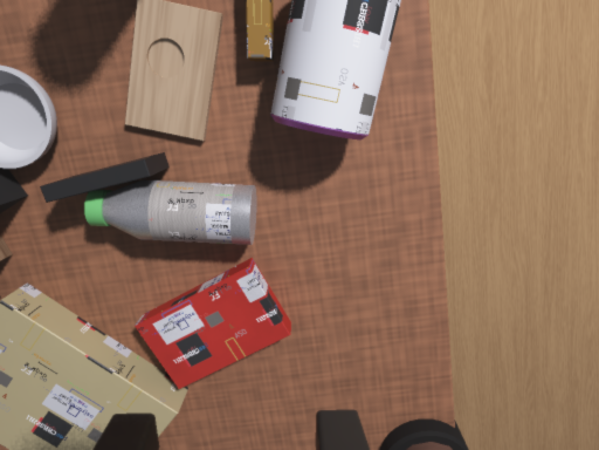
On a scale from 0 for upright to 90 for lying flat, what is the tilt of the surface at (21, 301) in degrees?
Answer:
about 0°
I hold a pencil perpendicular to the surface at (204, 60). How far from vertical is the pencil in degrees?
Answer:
about 0°
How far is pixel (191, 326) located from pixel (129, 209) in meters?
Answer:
about 0.118 metres
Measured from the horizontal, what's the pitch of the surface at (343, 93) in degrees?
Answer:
about 16°
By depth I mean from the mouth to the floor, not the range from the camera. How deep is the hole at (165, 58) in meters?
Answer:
about 0.003 metres
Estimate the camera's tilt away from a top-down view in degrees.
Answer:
about 15°
